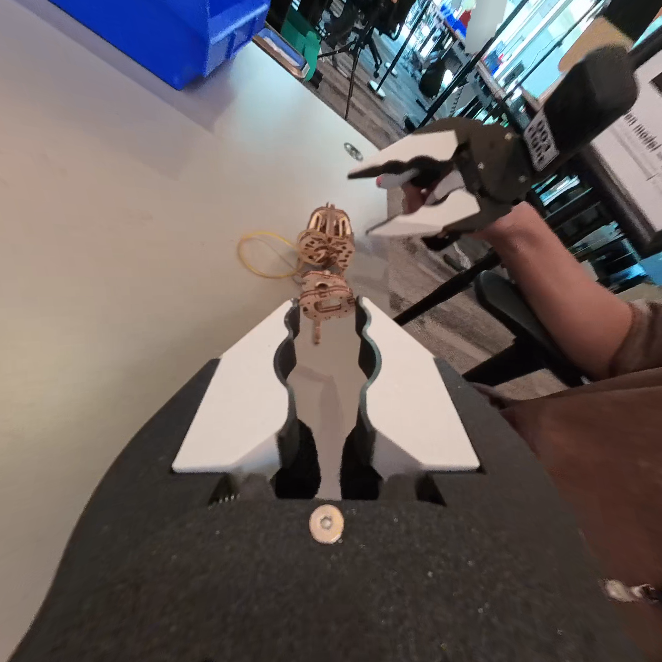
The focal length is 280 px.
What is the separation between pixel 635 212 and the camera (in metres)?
0.354

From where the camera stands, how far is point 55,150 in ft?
0.534

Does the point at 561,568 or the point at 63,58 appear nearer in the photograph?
the point at 561,568

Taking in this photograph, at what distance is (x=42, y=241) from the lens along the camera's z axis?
0.457 feet

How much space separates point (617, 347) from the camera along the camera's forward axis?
0.329 meters

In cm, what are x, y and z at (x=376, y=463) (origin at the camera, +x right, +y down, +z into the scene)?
(1.2, 3.5, 7.4)

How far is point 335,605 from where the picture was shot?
41 mm

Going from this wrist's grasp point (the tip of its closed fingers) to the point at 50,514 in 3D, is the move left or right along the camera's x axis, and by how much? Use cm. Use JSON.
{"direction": "left", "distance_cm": 10.4}

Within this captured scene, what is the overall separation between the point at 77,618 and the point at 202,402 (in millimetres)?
43

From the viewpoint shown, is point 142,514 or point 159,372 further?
point 159,372

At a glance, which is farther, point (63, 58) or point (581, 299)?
point (581, 299)

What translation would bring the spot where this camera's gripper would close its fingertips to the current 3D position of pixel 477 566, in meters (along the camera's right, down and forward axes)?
(0.023, 0.052, -0.108)

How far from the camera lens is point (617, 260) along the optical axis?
2945 mm

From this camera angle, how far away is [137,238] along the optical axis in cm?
16.8

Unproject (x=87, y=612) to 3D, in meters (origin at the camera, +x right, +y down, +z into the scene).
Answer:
(-0.036, 0.042, 0.041)

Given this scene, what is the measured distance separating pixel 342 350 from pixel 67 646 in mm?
191

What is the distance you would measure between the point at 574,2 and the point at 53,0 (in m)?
6.392

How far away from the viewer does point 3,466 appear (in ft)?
0.334

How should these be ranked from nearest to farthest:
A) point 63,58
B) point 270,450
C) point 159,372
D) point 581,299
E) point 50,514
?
point 270,450
point 50,514
point 159,372
point 63,58
point 581,299

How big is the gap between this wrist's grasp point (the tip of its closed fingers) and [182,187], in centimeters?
15.0

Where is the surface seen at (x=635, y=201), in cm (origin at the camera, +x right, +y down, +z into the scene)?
(38.9, -16.5, 35.4)

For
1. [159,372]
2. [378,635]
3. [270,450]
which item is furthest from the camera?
[159,372]

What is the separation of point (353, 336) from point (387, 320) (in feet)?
0.393

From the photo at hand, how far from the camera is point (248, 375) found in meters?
0.088

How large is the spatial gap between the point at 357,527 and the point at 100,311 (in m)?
0.158

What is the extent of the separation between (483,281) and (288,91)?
0.358 meters

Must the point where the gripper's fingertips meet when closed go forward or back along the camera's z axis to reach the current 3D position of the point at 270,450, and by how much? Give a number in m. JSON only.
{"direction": "back", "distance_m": 0.085}
